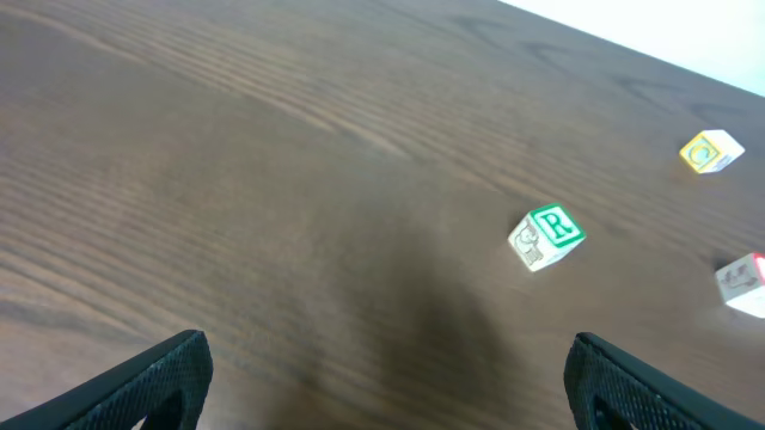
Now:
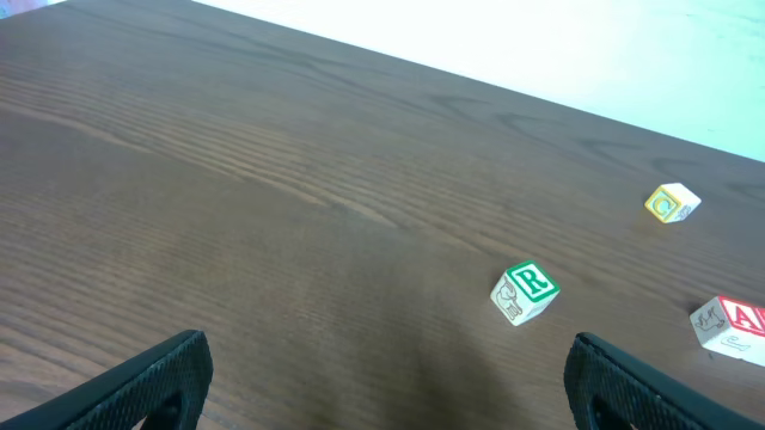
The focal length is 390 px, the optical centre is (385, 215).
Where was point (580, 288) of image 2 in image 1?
[604, 236]
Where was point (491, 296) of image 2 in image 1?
[510, 239]
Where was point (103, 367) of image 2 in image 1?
[92, 290]
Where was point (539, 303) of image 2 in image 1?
[562, 249]
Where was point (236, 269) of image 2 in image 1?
[235, 194]
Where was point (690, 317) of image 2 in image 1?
[716, 273]
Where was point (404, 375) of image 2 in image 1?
[412, 316]
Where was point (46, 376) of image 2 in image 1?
[31, 296]
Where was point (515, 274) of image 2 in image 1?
[539, 216]
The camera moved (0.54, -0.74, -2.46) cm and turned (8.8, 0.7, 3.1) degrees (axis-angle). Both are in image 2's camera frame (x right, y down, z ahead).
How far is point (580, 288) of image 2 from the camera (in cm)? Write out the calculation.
In image 1: (604, 236)
Lens distortion: small
Without the rotation = (604, 236) rotated by (-8.8, -0.7, -3.1) degrees = (604, 285)
Parallax in x = 604 - 580 = 24 px
Pixels from centre = 604 - 385 = 219 px
Depth = (focal length · move right - pixels from centre · move ahead) / parallax = (390 · 0.54 - 219 · (-2.46)) / 24 = (210.6 - (-538.74)) / 24 = 749.34 / 24 = 31.2 cm
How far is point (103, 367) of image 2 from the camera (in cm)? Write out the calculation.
In image 1: (92, 290)
Lens distortion: small
Without the rotation = (92, 290) rotated by (-8.8, -0.7, -3.1) degrees = (77, 373)
Parallax in x = 77 - 103 = -26 px
Pixels from centre = 77 - 385 = -308 px
Depth = (focal length · move right - pixels from centre · move ahead) / parallax = (390 · 0.54 - (-308) · (-2.46)) / (-26) = (210.6 - 757.68) / (-26) = -547.08 / (-26) = 21.0 cm
